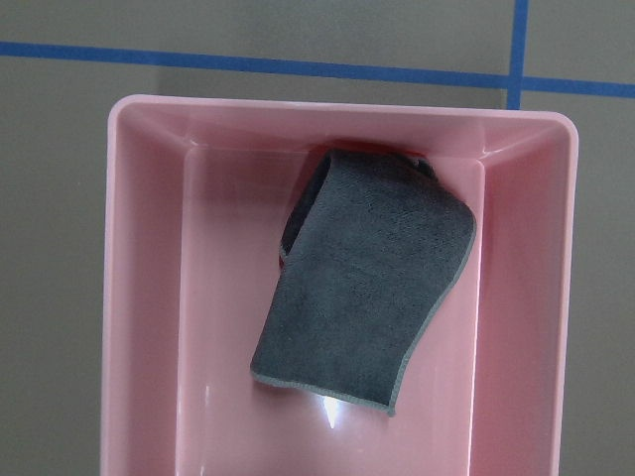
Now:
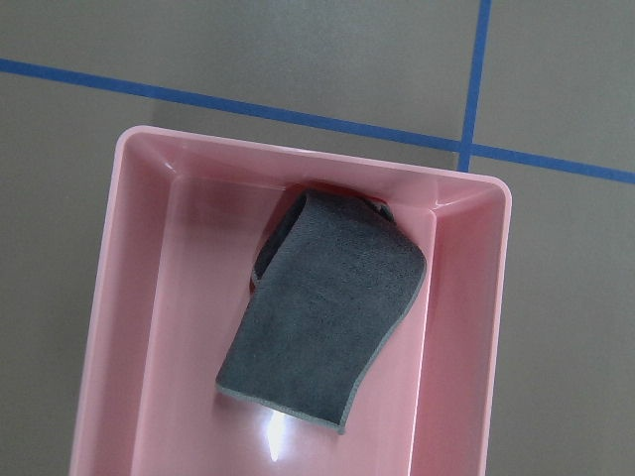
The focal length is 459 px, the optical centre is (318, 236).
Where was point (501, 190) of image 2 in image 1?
[564, 128]
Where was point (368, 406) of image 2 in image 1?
[420, 382]
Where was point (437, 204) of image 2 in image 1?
[484, 152]
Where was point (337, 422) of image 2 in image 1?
[386, 403]
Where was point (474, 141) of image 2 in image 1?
[525, 73]
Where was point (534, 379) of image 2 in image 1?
[609, 342]
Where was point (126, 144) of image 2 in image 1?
[119, 118]
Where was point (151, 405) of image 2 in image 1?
[189, 393]
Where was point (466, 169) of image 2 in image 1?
[517, 107]
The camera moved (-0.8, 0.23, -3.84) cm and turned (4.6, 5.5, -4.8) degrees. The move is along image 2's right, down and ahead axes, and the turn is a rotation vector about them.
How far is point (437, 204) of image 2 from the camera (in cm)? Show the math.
Match in image 1: (484, 152)
Lens distortion: small
With the camera's turn undone = (484, 152) rotated by (-4.6, -5.5, 4.8) degrees = (439, 203)
Disparity in x = 439 - 437 = 2 px, too small to triangulate
Depth ≈ 37.5 cm
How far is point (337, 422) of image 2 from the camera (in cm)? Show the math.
Match in image 1: (386, 403)
Lens distortion: small
With the camera's turn undone = (386, 403) rotated by (-4.6, -5.5, 4.8) degrees = (327, 448)
Disparity in y = 448 - 422 = 26 px
Pixels from centre = 448 - 236 = 212 px
Depth = (focal length · move down - pixels from centre · move ahead) / disparity = (459 · 0.23 - 212 · (-3.84)) / 26 = (105.57 - (-814.08)) / 26 = 919.65 / 26 = 35.4 cm
